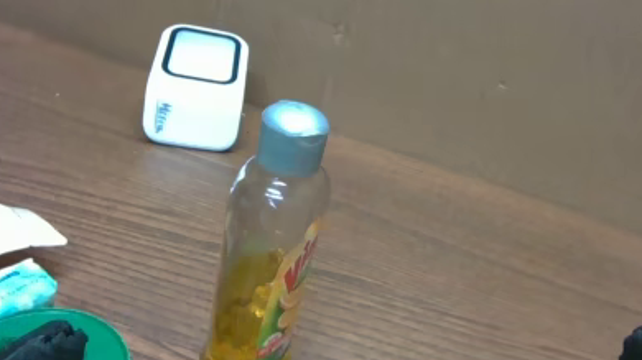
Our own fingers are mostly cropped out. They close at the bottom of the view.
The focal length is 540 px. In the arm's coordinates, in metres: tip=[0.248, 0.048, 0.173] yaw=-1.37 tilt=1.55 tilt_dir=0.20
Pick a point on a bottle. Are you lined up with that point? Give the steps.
Bottle: pixel (280, 189)
Where the gripper would land, going straight down: below the image
Offset right in the image: about -0.027 m
Offset up in the image: about 0.138 m
Image right, in the arm's axes = (cos(yaw), sin(yaw)) = (cos(-1.37), sin(-1.37)) = (0.199, -0.980)
Image up, in the arm's axes = (-sin(yaw), cos(yaw)) = (0.980, 0.199)
Move = offset right * image right + offset up * image up = -0.027 * (0.199, -0.980) + 0.138 * (0.980, 0.199) = (0.130, 0.054) m
New position = tip + move = (0.248, 0.048) + (0.130, 0.054) = (0.378, 0.102) m
Length of the move = sqrt(0.130^2 + 0.054^2) = 0.141 m
Lined up (within 0.02 m)? 0.141 >= 0.02, so no
